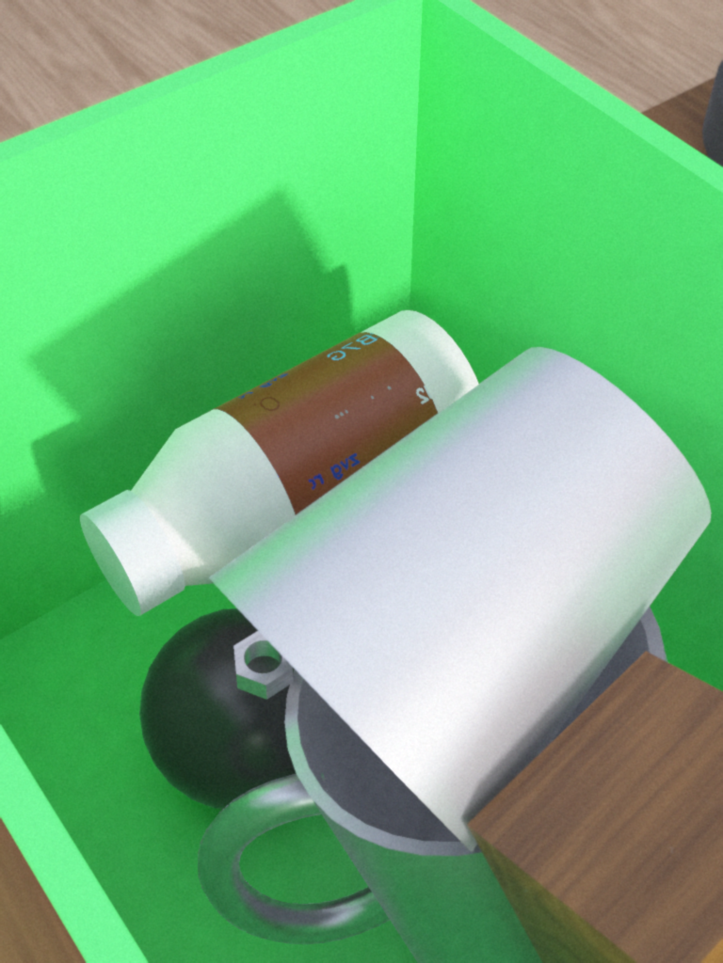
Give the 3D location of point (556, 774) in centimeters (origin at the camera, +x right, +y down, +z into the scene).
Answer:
(3.5, 5.2, 21.2)

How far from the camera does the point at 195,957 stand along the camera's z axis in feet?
1.068

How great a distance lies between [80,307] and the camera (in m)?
0.316

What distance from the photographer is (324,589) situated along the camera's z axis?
0.212 m

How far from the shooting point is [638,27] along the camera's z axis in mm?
2108

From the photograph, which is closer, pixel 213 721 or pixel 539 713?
pixel 539 713

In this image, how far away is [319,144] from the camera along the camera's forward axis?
332mm

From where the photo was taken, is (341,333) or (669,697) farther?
(341,333)

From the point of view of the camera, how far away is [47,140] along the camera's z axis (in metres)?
0.278

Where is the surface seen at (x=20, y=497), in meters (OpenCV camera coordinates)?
(-0.100, 0.005, 0.349)

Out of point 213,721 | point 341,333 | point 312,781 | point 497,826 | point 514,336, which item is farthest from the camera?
point 341,333

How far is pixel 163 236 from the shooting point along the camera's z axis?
0.318m

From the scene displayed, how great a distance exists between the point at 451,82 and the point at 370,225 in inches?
2.16

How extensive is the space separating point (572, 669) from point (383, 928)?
14.5cm

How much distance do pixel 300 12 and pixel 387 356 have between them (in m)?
1.991

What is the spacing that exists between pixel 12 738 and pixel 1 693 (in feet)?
0.055

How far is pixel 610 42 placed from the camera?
6.820ft
